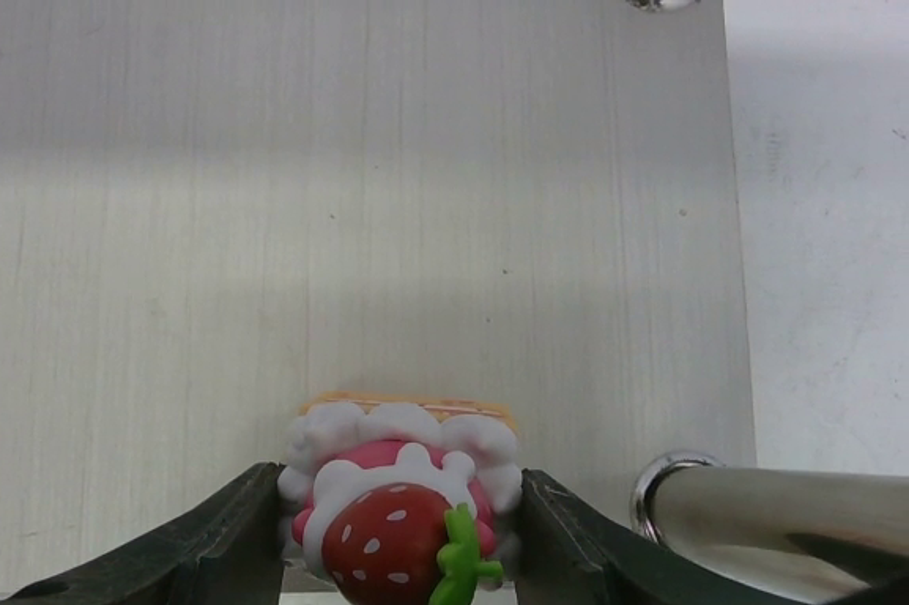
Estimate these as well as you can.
> Considering only straight-line distance, is the plastic toy @ (393,512) within 3 centimetres of the gripper's fingertips? Reply YES or NO.
NO
> To end up at the plastic toy @ (393,512), should the shiny leg @ (783,520) be nudged left or right?
left
